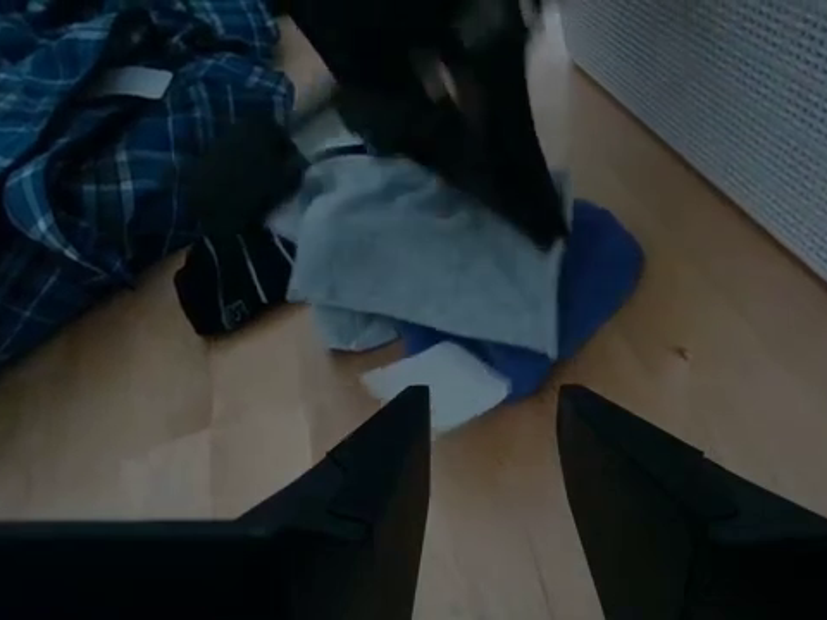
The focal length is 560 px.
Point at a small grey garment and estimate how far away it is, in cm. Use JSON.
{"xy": [410, 255], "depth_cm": 22.1}
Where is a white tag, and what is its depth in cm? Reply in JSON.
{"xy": [143, 83], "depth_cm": 30.9}
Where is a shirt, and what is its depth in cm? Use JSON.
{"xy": [35, 212], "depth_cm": 24.4}
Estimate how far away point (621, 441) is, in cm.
7.9
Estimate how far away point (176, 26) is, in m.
0.355
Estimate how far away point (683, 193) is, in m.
0.256
